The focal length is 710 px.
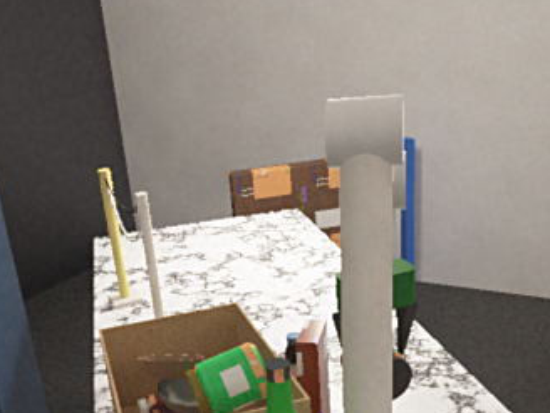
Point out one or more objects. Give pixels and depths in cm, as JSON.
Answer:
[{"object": "bowl", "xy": [170, 368], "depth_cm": 109.0}, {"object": "box", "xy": [314, 371], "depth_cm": 111.1}]

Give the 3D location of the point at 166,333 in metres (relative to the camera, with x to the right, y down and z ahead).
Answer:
(-0.199, 0.232, 1.275)

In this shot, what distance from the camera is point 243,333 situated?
1.27m

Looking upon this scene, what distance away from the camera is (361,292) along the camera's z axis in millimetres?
837

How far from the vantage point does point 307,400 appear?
3.151 ft

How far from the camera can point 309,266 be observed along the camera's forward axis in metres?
1.95

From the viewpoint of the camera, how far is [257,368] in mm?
1000

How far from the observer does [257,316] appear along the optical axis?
65.07 inches

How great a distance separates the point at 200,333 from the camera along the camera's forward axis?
1296 millimetres

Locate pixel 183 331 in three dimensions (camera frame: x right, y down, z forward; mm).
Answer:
(-169, 230, 1285)

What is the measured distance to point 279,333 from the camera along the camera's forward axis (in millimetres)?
1557
